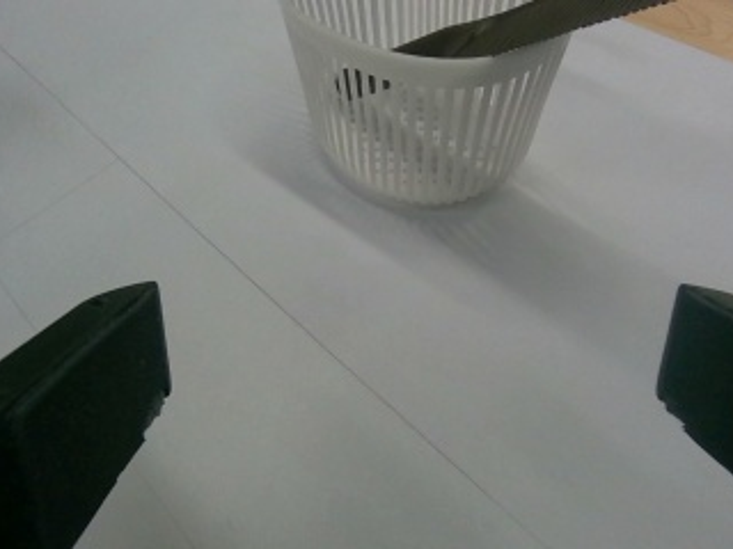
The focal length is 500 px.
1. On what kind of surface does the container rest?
A flat, white surface
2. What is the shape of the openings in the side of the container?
The openings are narrow, elongated vertical slots.
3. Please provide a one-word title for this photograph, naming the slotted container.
Basket
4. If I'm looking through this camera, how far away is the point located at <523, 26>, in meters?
Approximately 0.180m.
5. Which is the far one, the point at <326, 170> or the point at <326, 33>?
The farther one is the point at <326, 170>.
